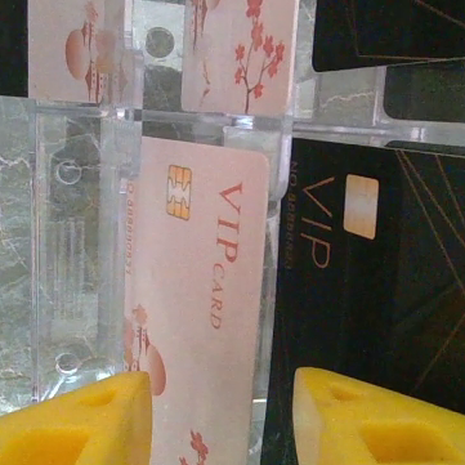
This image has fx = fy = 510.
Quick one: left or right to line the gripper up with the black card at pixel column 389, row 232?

Right.

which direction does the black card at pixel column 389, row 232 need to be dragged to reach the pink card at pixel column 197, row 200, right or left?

Left.

